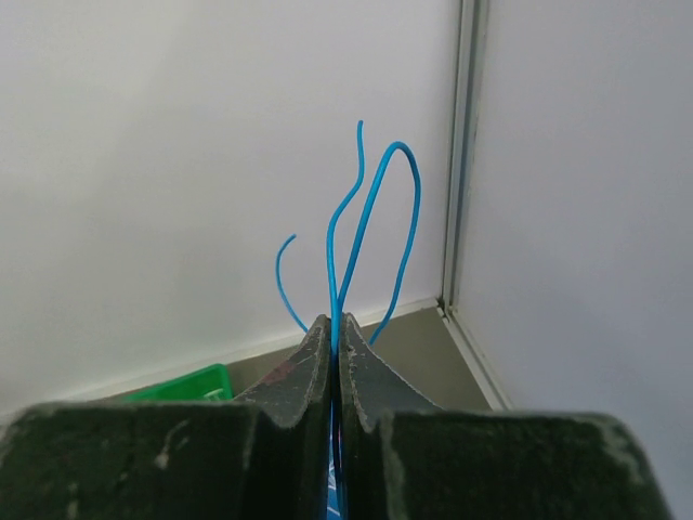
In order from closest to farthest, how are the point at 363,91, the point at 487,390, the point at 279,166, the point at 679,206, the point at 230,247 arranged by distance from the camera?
1. the point at 679,206
2. the point at 363,91
3. the point at 279,166
4. the point at 230,247
5. the point at 487,390

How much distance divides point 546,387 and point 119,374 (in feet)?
2.536

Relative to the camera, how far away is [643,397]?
1.444 feet

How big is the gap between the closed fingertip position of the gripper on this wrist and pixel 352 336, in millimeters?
32

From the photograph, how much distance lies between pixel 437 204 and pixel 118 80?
52.0 centimetres

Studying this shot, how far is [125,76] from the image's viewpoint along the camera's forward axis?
1.677 feet

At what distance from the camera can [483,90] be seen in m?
0.599

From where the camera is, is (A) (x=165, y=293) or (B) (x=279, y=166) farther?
(A) (x=165, y=293)

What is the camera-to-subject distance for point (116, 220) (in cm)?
62.6

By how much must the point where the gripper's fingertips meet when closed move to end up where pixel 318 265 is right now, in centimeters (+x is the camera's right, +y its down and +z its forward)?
(-4.7, -1.6, 63.2)

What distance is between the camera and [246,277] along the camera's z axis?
0.757 metres

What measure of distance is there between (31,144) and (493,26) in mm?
609

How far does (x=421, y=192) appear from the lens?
2.412 feet

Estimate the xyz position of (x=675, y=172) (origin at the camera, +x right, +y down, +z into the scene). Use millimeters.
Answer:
(274, -75, 349)

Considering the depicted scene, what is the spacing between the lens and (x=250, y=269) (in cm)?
74.7

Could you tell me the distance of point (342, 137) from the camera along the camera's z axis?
0.633 m

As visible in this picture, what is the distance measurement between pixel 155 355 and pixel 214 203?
1.200 ft

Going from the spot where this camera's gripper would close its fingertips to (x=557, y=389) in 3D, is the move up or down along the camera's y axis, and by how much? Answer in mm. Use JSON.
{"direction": "down", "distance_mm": 159}

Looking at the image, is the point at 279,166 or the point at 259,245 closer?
the point at 279,166

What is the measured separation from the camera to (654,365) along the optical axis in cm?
41.6

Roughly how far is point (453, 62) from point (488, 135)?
0.117 m

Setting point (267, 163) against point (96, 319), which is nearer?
point (267, 163)

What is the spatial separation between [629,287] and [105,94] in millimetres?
635

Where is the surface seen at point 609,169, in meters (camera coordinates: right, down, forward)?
(0.258, -0.092, 0.413)

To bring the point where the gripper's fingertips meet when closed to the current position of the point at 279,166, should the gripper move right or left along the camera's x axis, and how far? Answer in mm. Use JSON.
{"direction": "left", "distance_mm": 96}

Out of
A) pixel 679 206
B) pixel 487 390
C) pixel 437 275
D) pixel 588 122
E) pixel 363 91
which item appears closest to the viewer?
pixel 679 206

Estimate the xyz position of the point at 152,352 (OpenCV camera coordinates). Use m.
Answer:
(-0.375, 0.172, 0.814)
